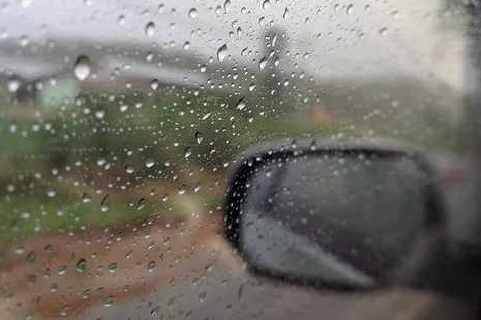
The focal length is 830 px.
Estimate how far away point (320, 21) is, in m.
0.711
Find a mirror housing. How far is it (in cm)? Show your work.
Position in the image: (334, 212)
Edges: (224, 208), (445, 218)
Size in pixels = √((445 - 224)² + (218 - 208)²) = 221 px
Actual size ≈ 21.0 cm
Distance from the camera = focal length × actual size / size in pixels = 830 × 21.0 / 221 = 78.9 cm
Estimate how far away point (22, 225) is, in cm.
54.6
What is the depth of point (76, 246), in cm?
57.8
